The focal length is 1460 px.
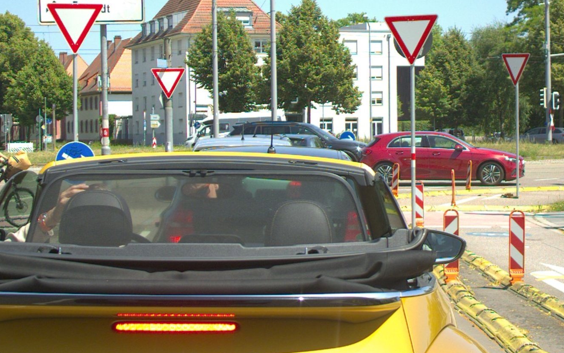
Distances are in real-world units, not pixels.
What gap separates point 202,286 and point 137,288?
0.85 ft

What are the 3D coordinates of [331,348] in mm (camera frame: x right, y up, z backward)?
(118, -409, -3504)

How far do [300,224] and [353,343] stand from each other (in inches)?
46.1

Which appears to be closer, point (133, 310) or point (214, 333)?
point (214, 333)

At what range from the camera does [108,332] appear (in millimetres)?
3370

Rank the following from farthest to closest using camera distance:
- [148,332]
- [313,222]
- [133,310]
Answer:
1. [313,222]
2. [133,310]
3. [148,332]

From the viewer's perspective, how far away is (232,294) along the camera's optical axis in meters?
3.66

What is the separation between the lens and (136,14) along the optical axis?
25.5 m

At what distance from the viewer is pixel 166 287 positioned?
12.2 feet

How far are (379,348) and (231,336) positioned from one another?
0.38 metres

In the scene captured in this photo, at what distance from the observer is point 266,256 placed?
15.2ft

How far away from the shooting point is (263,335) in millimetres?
3392

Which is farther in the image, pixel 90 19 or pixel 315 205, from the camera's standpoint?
pixel 90 19

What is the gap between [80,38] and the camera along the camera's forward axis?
2134 centimetres

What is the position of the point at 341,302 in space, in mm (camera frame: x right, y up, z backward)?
(147, -311, -3649)

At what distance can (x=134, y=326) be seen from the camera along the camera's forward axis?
11.3ft

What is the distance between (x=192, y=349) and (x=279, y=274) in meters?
0.40

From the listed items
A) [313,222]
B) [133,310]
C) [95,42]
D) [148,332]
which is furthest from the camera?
[95,42]

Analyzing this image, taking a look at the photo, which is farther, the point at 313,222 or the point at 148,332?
the point at 313,222

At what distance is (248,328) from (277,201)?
1325 millimetres

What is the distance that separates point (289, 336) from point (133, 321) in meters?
0.37

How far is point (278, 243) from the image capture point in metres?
4.60

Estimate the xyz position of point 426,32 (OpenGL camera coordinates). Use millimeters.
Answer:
(2122, 2094, -21438)
